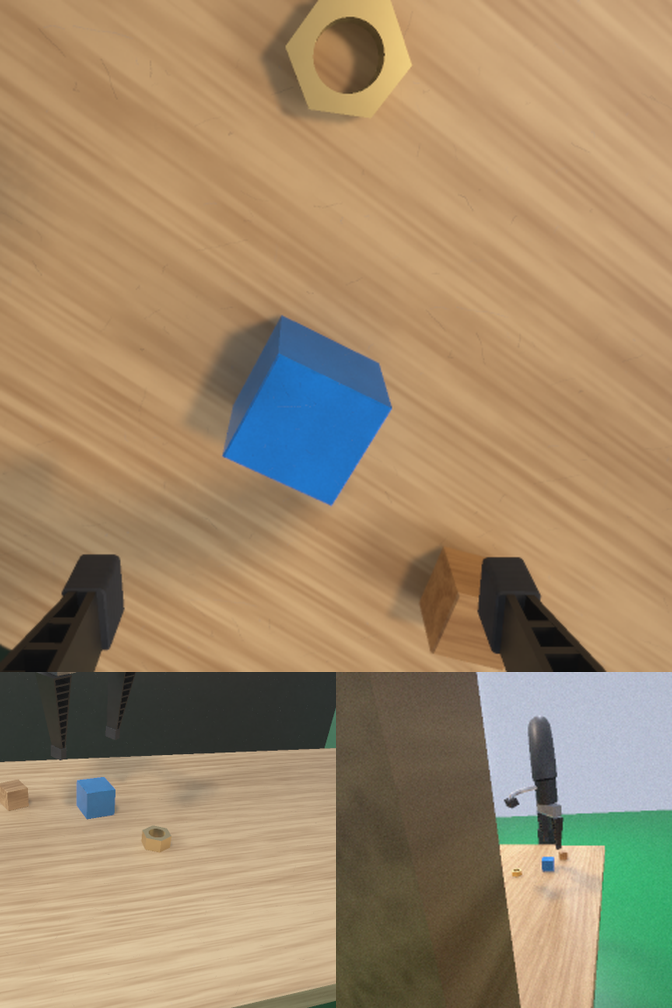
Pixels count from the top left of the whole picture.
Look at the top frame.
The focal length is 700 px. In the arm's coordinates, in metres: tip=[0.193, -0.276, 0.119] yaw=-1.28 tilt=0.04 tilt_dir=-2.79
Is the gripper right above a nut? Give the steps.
Nut: pixel (384, 38)
Where the gripper would land: (300, 486)
Offset right in the picture ≈ 0.023 m
Offset up in the picture ≈ 0.134 m
Picture right, in the arm's axes = (cos(yaw), sin(yaw)) = (cos(-1.28), sin(-1.28)) = (0.287, -0.958)
Picture up, in the arm's axes = (-sin(yaw), cos(yaw)) = (0.958, 0.287)
Move = offset right × picture right + offset up × picture up = 0.023 × (0.287, -0.958) + 0.134 × (0.958, 0.287) = (0.135, 0.016) m
New position = tip + move = (0.193, -0.276) + (0.135, 0.016) = (0.328, -0.260) m
Length of the move = √(0.135² + 0.016²) = 0.136 m
Lined up (within 0.02 m)? 0.136 ≥ 0.02, so no
